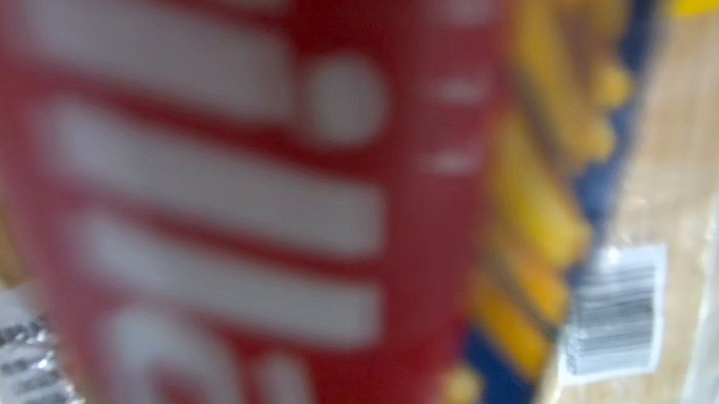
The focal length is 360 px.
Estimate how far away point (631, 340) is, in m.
0.090
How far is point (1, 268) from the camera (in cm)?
6.2
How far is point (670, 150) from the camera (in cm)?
7.2
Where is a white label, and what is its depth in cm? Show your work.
Location: (609, 344)
Edge pixels: (569, 312), (662, 317)
Size in pixels = sqrt((662 - 569)**2 + (317 - 312)**2) = 93 px
Actual size ~ 2.2 cm
Depth = focal length * actual size / size in pixels = 360 * 2.2 / 93 = 8.5 cm
